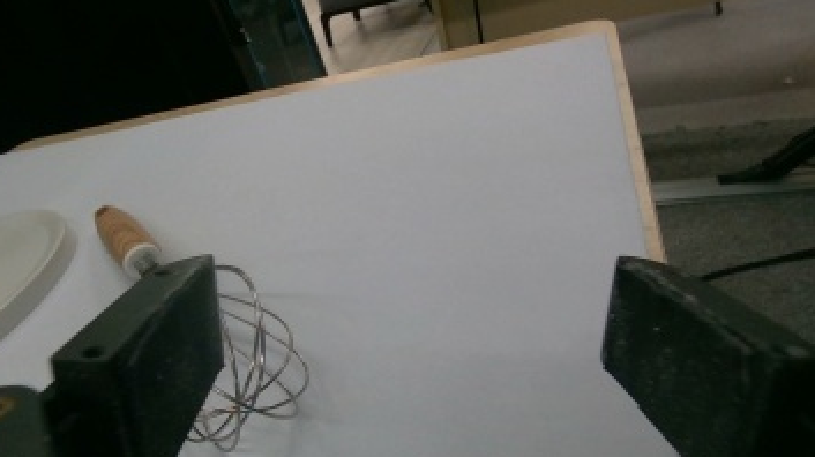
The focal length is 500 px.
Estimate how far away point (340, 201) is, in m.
0.28
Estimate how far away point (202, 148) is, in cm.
41.8
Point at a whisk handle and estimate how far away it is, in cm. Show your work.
Pixel: (132, 248)
Endpoints: (111, 253), (139, 226)
Apparent size = sqrt((139 - 111)^2 + (253 - 226)^2) = 39 px
Real size: about 2.1 cm
Distance = focal length * real size / apparent size = 500 * 2.1 / 39 = 26.9 cm
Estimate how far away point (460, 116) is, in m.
0.31
